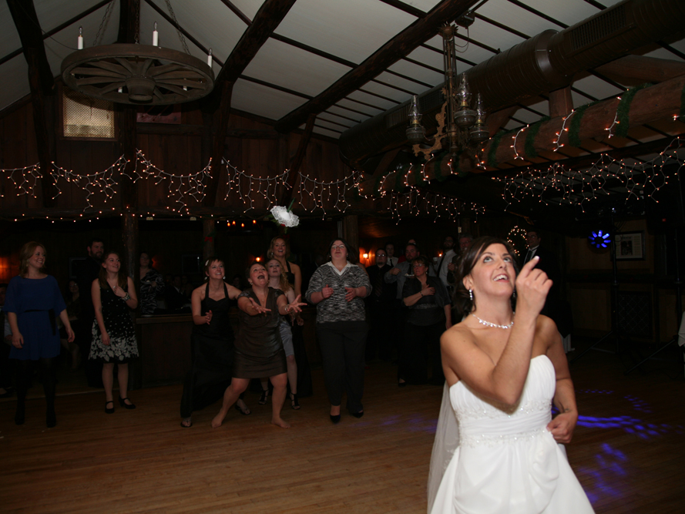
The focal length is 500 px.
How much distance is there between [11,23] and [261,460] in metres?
4.64

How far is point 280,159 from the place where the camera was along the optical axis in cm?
757

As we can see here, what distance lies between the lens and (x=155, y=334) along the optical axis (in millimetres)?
5872

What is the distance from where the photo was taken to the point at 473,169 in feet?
17.5

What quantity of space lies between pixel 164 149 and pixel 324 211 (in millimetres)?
2478

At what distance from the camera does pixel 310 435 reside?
3.92m

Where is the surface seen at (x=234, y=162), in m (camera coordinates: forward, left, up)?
(7.32, 1.60, 1.39)

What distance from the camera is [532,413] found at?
152cm

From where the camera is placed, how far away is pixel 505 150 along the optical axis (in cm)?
486

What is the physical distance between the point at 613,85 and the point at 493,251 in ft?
13.5

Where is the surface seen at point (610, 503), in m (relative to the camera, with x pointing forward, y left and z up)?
(2.76, -1.46, -1.35)

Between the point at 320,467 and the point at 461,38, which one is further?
the point at 461,38

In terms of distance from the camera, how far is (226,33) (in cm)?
527

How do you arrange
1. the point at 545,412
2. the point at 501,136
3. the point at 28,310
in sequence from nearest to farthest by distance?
the point at 545,412
the point at 28,310
the point at 501,136

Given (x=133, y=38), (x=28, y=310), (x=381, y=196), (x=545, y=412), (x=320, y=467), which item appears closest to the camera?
(x=545, y=412)

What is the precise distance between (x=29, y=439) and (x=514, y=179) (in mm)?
6940

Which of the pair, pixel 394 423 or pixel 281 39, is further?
pixel 281 39

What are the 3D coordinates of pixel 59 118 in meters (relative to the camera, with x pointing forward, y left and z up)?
(6.58, 3.81, 1.87)

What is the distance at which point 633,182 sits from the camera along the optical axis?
7.23 metres

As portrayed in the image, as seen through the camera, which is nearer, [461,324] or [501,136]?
[461,324]

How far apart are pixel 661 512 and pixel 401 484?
1.36m

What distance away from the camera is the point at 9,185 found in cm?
629

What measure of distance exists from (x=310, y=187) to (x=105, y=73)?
4118 mm
